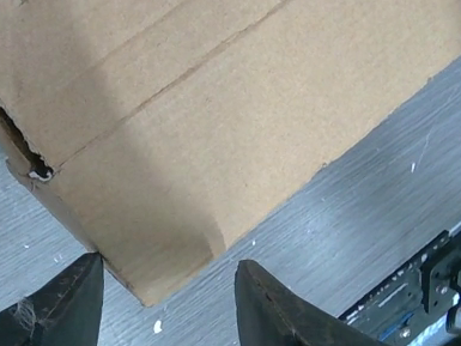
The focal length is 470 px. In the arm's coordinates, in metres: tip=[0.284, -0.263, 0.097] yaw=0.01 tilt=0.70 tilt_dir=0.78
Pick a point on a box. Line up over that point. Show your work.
Box: at (167, 71)
Going straight down, the gripper lands at: (164, 258)
Gap right in the image ~ -0.001 m
Gap up in the image ~ 0.058 m
Image right, in the arm's axes = (cos(yaw), sin(yaw)) = (cos(0.01), sin(0.01)) = (1.000, 0.010)
Image up, in the arm's axes = (-sin(yaw), cos(yaw)) = (-0.010, 1.000)
Move = gap right * image right + gap up * image up = -0.001 * (1.000, 0.010) + 0.058 * (-0.010, 1.000) = (-0.002, 0.058) m
New position = tip + move = (0.284, -0.263) + (-0.002, 0.058) = (0.282, -0.205) m
Distance to move = sqrt((-0.002)**2 + 0.058**2) = 0.058 m
Lined up already (within 0.02 m)? 0.058 >= 0.02, so no
